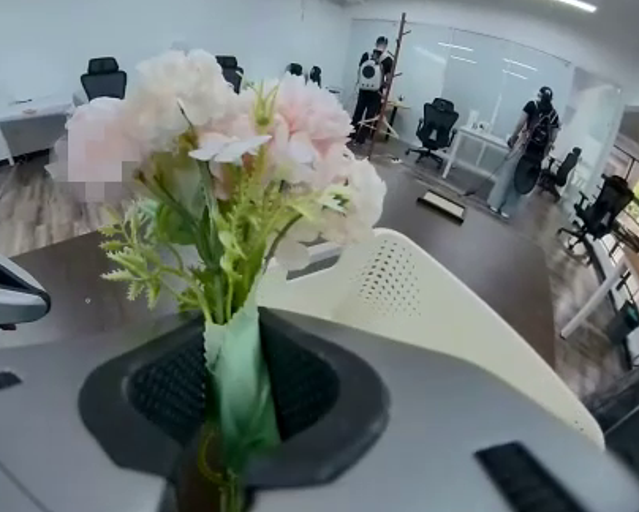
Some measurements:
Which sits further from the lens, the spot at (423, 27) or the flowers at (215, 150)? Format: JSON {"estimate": "spot at (423, 27)"}
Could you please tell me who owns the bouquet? I can't tell from the photo who owns the bouquet.
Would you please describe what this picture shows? A bouquet of pale pink and white flowers stands in the foreground by a cream-coloured perforated object, with people, desks and black office chairs in the room behind.
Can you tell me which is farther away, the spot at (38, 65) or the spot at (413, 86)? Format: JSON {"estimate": "spot at (413, 86)"}
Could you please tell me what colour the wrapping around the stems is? The wrapping around the stems is green.
